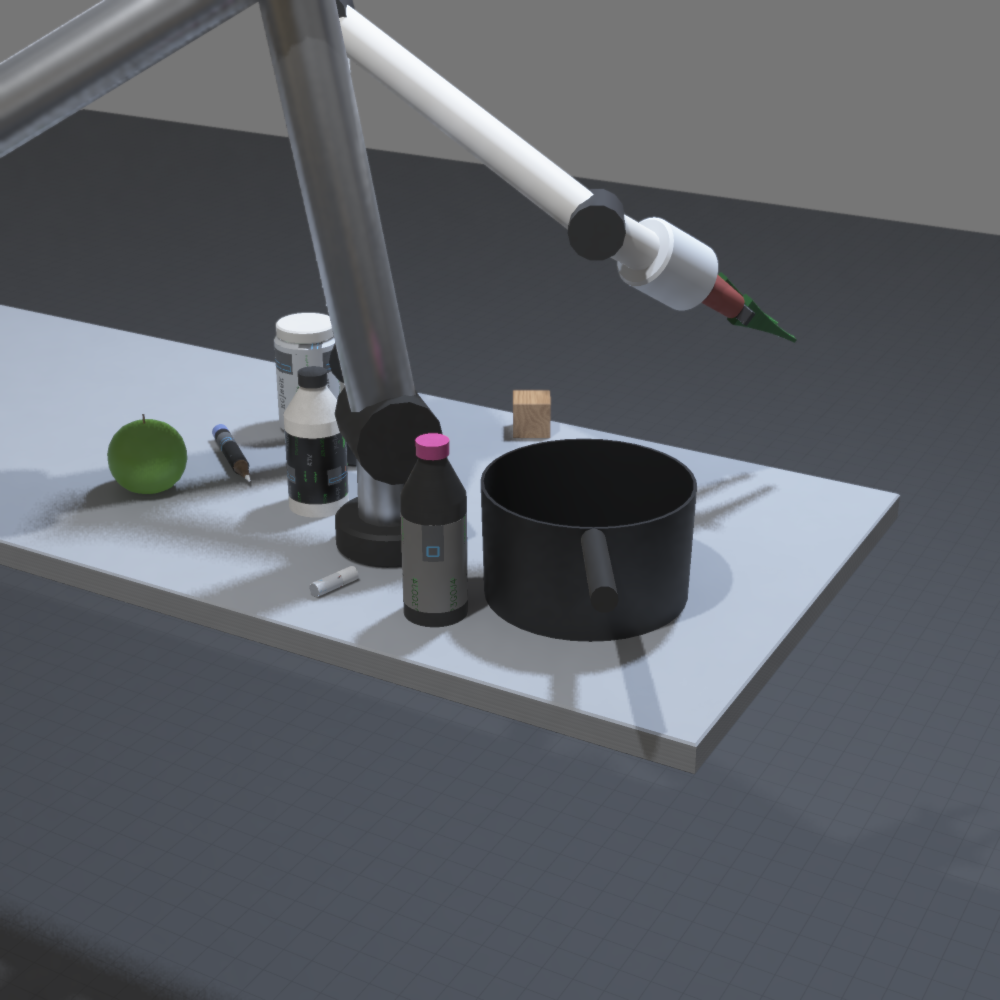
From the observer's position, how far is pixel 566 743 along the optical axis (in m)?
2.95

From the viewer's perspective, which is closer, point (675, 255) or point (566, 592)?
point (566, 592)

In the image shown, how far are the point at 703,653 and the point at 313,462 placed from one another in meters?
0.47

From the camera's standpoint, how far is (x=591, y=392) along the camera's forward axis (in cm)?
445.4

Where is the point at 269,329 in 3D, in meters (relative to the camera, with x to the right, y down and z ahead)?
(-0.671, -0.496, 4.905)

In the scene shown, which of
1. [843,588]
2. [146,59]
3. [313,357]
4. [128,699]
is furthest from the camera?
[843,588]

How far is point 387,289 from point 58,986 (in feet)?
4.33

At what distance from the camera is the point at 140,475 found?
1763mm

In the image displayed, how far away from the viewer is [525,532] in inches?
58.72

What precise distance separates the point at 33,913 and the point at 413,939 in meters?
0.58

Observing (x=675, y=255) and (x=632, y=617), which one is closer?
(x=632, y=617)

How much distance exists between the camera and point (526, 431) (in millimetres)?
1937

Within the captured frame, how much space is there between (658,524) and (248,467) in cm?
55.5

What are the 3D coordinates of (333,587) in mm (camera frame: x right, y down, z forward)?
(-158, 83, 1600)

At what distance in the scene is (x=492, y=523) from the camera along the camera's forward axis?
1.53 m

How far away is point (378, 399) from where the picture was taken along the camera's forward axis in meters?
1.59

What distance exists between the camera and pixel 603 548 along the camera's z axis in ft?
4.64
